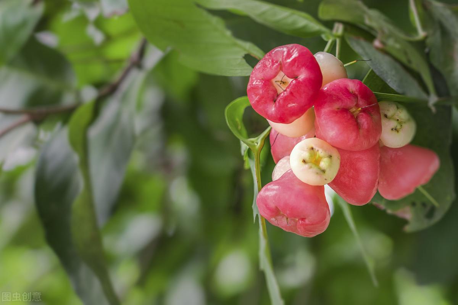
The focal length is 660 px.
the pink wax apple @ (284, 83) breadth (cm): 4
the cluster of wax apple @ (329, 139) real width (cm): 10
distance from camera to the pink wax apple @ (284, 83) (cm): 36
